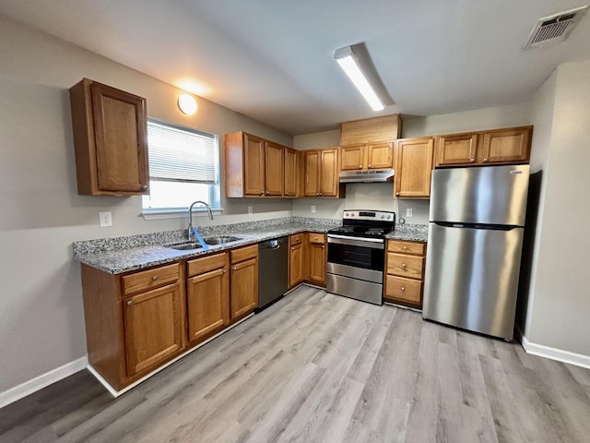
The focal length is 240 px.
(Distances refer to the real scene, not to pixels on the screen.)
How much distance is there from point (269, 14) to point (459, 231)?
2.58 meters

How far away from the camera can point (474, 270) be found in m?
2.53

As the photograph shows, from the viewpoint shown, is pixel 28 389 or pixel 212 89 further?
pixel 212 89

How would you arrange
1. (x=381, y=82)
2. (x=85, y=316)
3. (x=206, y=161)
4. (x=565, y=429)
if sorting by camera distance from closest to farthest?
(x=565, y=429)
(x=85, y=316)
(x=381, y=82)
(x=206, y=161)

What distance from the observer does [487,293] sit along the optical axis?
2490 mm

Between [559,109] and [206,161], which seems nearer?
[559,109]

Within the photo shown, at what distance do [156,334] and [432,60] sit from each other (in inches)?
124

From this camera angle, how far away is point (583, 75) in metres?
2.00

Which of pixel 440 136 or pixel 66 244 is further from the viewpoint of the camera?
pixel 440 136

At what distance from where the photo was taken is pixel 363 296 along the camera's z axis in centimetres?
331

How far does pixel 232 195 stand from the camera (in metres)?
3.15

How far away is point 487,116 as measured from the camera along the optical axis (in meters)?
3.06

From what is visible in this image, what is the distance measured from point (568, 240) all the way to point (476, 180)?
872 millimetres

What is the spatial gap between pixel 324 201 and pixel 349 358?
2.65 metres

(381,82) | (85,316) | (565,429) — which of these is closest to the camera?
(565,429)

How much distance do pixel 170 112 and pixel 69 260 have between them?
1.64m

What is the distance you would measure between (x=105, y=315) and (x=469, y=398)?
270cm

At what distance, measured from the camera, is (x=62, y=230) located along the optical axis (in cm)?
185

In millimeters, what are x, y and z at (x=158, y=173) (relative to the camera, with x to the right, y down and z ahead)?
(-1430, -506, 2531)

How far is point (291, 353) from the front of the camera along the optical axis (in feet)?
7.23

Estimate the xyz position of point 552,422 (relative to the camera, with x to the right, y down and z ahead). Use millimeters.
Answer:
(1659, 1291, 1561)

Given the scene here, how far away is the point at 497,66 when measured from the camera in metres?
2.10

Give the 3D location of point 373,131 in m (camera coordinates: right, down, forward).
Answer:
(1.13, -1.29, 3.49)
